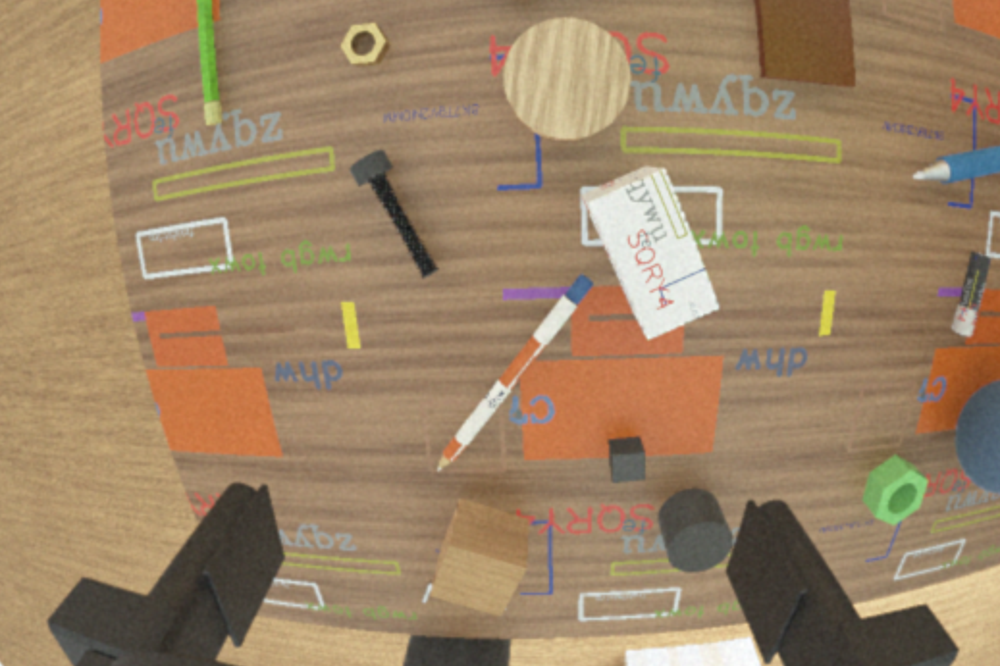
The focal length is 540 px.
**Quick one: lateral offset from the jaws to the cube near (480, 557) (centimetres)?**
1.7 left

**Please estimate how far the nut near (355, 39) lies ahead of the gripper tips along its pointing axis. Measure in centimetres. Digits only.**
16.9

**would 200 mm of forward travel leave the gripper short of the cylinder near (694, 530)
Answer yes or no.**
No.

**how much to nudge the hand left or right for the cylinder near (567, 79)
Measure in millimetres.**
22 right

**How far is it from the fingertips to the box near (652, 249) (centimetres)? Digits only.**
14.5

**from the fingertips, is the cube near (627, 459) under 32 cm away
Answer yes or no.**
Yes.

